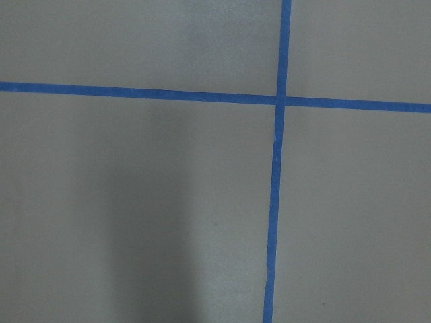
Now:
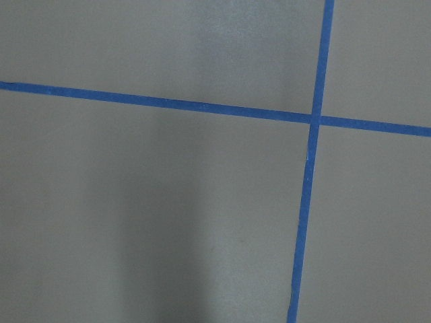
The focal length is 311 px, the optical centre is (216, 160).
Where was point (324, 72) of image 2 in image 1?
[286, 53]
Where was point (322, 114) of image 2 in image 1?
[286, 94]
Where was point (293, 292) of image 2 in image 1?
[269, 271]
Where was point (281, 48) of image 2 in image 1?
[242, 31]
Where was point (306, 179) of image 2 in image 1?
[275, 159]
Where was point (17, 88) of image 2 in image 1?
out of view
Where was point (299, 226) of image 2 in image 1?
[271, 206]
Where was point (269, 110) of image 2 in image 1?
[235, 94]
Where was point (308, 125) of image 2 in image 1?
[273, 106]
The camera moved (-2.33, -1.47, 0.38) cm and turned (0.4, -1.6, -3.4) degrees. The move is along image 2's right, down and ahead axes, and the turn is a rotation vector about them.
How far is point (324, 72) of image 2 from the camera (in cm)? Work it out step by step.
Same point in image 1: (286, 53)
Lens distortion: small
With the camera's turn undone = (286, 53) rotated by (-0.4, 1.6, 3.4) degrees = (301, 59)
Parallax in x = 301 - 324 = -23 px
Pixels from centre = 301 - 216 = 85 px
Depth = (focal length × move right - pixels from centre × move ahead) / parallax = (311 × (-2.33) - 85 × 0.38) / (-23) = (-724.63 - 32.3) / (-23) = -756.93 / (-23) = 32.9 cm
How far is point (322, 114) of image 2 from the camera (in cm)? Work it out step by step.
Same point in image 1: (286, 94)
Lens distortion: small
With the camera's turn undone = (286, 94) rotated by (-0.4, 1.6, 3.4) degrees = (299, 100)
Parallax in x = 299 - 322 = -23 px
Pixels from centre = 299 - 216 = 83 px
Depth = (focal length × move right - pixels from centre × move ahead) / parallax = (311 × (-2.33) - 83 × 0.38) / (-23) = (-724.63 - 31.54) / (-23) = -756.17 / (-23) = 32.9 cm
